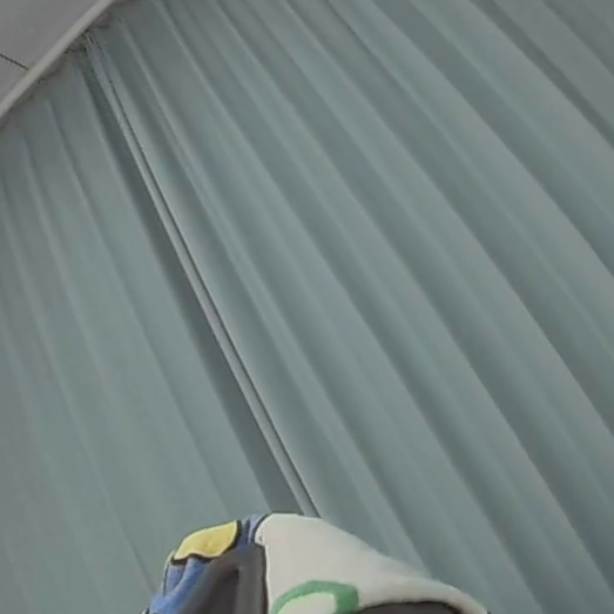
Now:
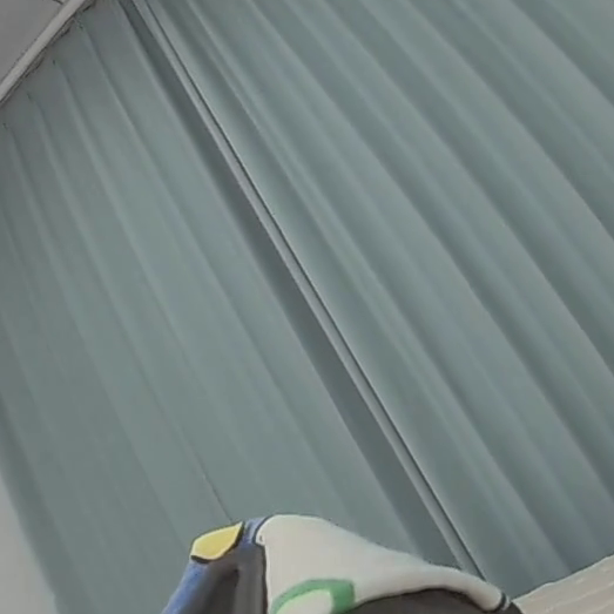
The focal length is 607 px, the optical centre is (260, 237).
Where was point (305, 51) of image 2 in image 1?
[256, 134]
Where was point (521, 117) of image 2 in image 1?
[465, 215]
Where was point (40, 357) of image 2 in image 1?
out of view
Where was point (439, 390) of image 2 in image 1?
[370, 490]
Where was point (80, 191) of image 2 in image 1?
[31, 259]
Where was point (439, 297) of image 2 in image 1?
[374, 395]
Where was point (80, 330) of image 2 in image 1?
[23, 399]
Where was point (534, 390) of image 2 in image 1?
[466, 495]
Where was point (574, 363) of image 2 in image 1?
[508, 470]
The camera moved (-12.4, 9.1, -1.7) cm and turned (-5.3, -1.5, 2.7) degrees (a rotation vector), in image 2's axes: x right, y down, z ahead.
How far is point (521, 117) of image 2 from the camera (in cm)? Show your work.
Match in image 1: (465, 215)
Lens distortion: too large to triangulate
Depth ≈ 149.8 cm
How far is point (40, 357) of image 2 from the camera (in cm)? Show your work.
Match in image 1: out of view, so can't triangulate
Depth ≈ 232.8 cm
